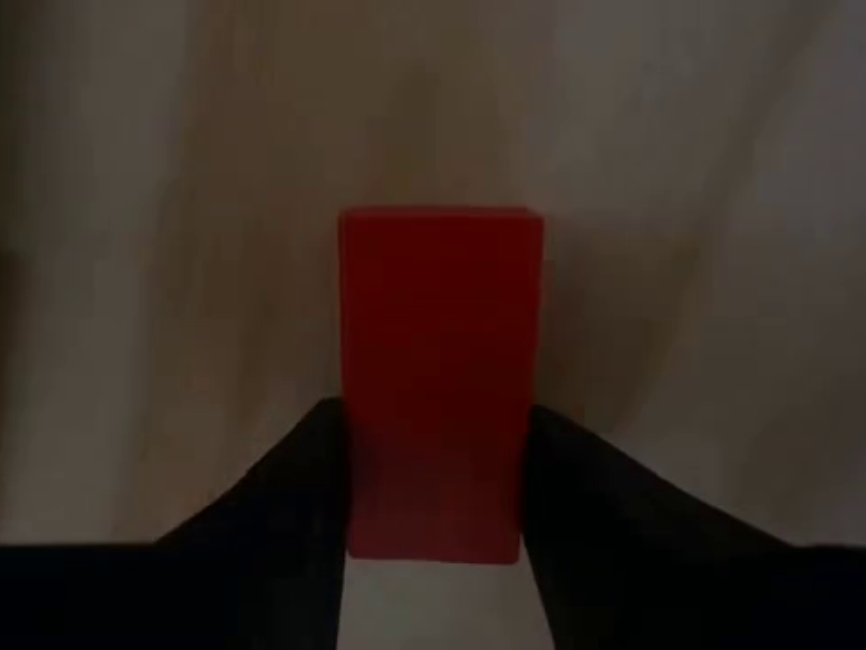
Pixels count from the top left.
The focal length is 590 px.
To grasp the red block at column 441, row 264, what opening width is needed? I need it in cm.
Approx. 2.8 cm.
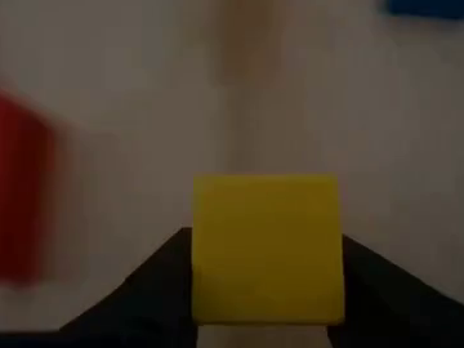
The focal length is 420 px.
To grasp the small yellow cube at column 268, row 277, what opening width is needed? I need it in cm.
Approx. 2.8 cm.
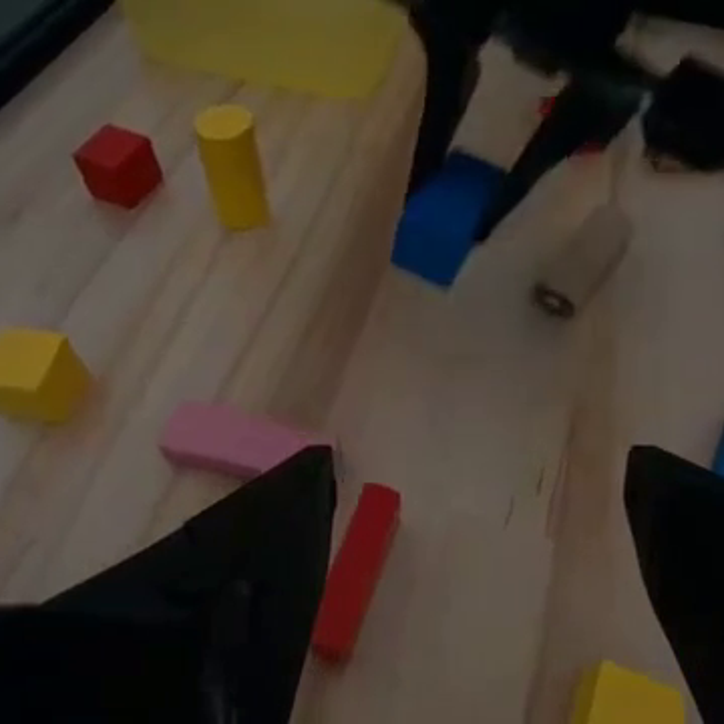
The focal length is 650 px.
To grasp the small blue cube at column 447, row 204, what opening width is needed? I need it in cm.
Approx. 3.0 cm.
